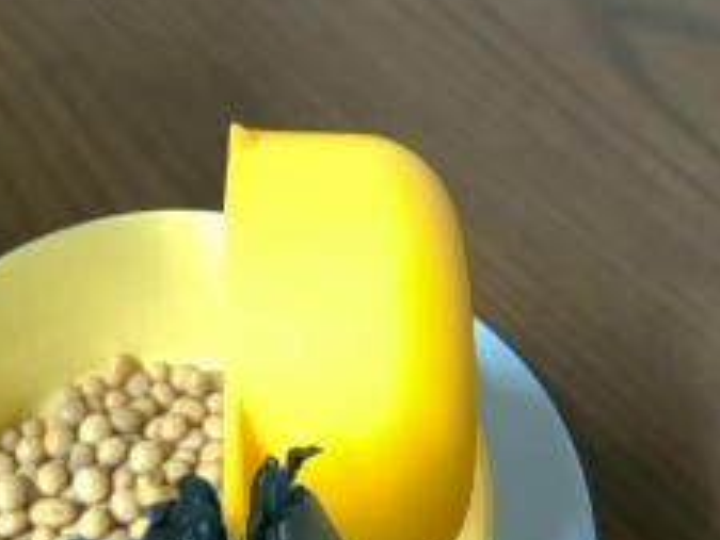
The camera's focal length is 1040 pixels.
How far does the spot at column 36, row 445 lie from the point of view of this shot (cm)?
Close to 22.6 centimetres.
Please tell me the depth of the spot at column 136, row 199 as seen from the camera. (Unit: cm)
33.2 centimetres or so.
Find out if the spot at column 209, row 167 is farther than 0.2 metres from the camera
Yes.
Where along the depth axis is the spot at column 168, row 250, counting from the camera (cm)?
22.6 centimetres or so.
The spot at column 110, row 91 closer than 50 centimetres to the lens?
Yes.
